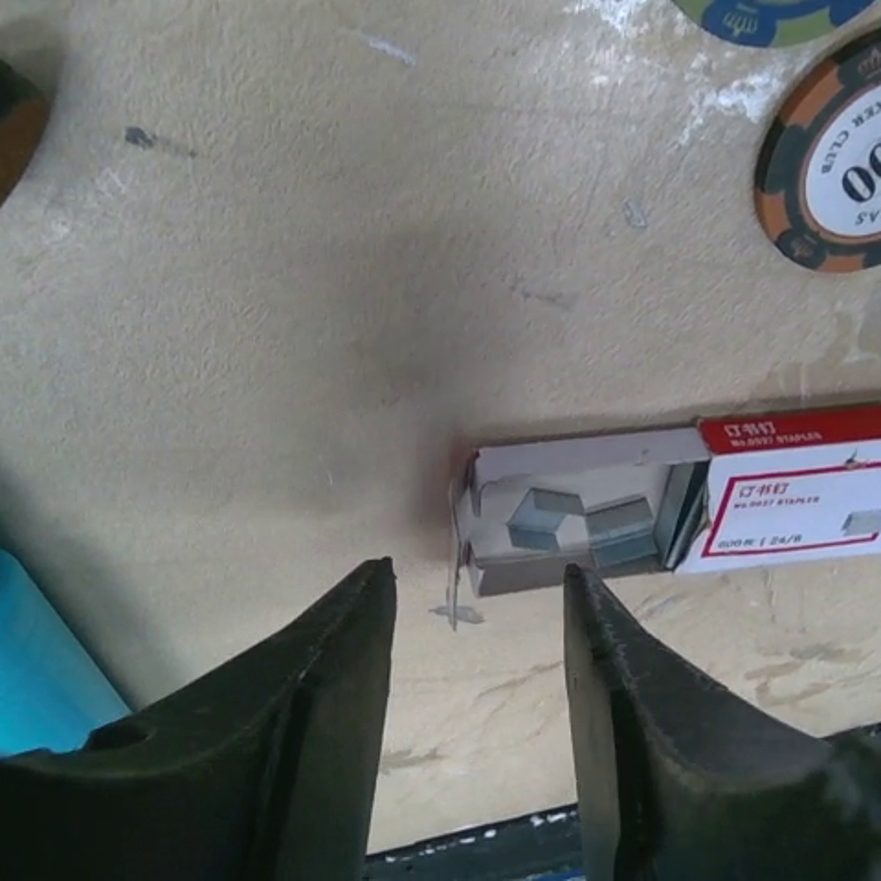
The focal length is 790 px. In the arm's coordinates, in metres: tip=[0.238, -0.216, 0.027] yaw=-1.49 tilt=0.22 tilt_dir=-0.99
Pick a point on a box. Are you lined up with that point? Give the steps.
Box: pixel (819, 485)
Where the gripper would land: (464, 506)
Error right in the image ≈ 0.073 m
Error up in the image ≈ 0.003 m
Image right, in the arm's axes = (cos(yaw), sin(yaw)) = (cos(-1.49), sin(-1.49)) = (0.081, -0.997)
Image up, in the arm's axes = (-sin(yaw), cos(yaw)) = (0.997, 0.081)
Move = error right × image right + error up × image up = 0.073 × (0.081, -0.997) + 0.003 × (0.997, 0.081) = (0.009, -0.073) m
Goal = tip + move = (0.238, -0.216) + (0.009, -0.073) = (0.247, -0.289) m
Distance to move = √(0.009² + (-0.073)²) = 0.074 m
Lined up (within 0.02 m)? 0.074 ≥ 0.02, so no
